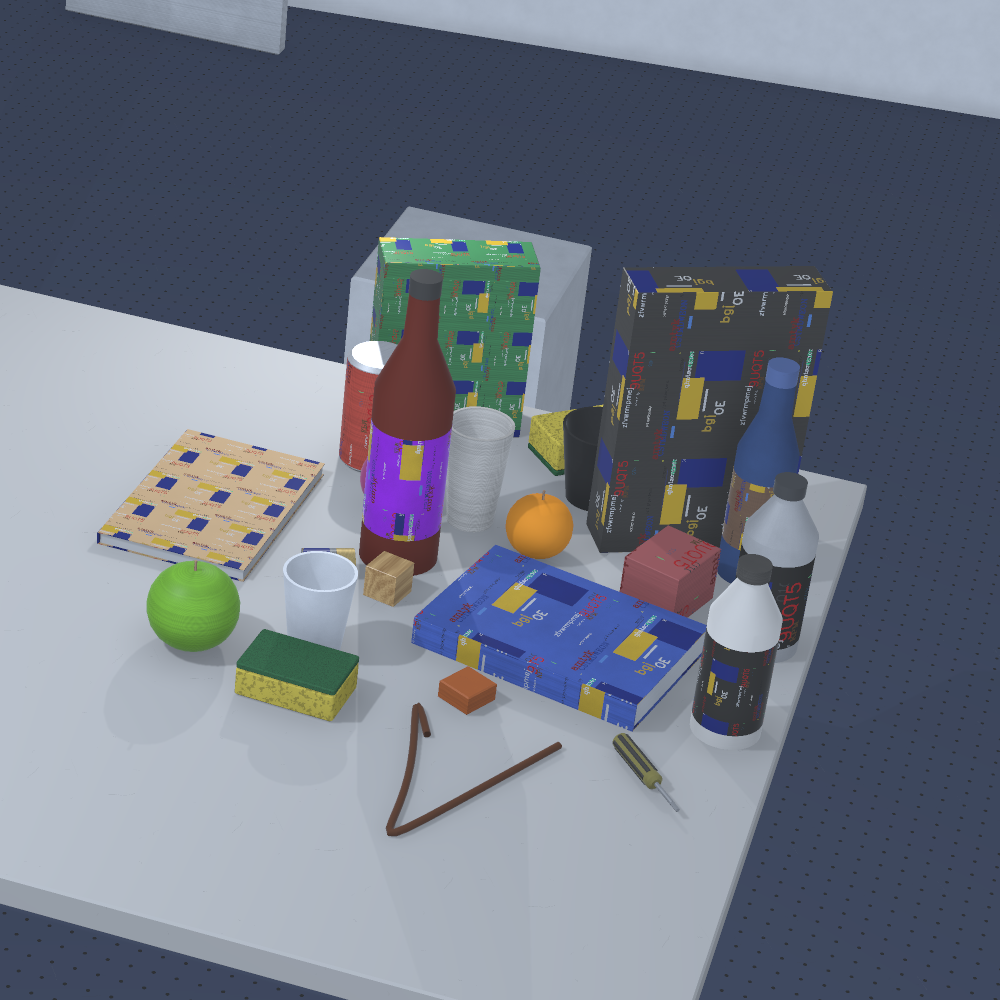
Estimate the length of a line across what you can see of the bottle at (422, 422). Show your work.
Real size ~ 7.4 cm
Endpoints: (371, 417), (451, 425)
Apparent size = sqrt((451 - 371)**2 + (425 - 417)**2) = 80 px
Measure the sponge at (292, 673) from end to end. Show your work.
Real size ~ 10.4 cm
Endpoints: (239, 658), (352, 691)
Apparent size = sqrt((352 - 239)**2 + (691 - 658)**2) = 118 px
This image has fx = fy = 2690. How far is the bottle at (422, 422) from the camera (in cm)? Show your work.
Depth = focal length * real size / apparent size = 2690 * 7.4 / 80 = 248.8 cm
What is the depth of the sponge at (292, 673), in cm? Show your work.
Depth = focal length * real size / apparent size = 2690 * 10.4 / 118 = 237.1 cm
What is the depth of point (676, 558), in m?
2.536
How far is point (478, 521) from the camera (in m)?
2.640
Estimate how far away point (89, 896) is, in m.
2.122
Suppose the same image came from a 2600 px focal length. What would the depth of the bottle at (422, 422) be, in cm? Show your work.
Depth = focal length * real size / apparent size = 2600 * 7.4 / 80 = 240.5 cm
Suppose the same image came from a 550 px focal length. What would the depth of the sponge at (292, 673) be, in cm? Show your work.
Depth = focal length * real size / apparent size = 550 * 10.4 / 118 = 48.5 cm
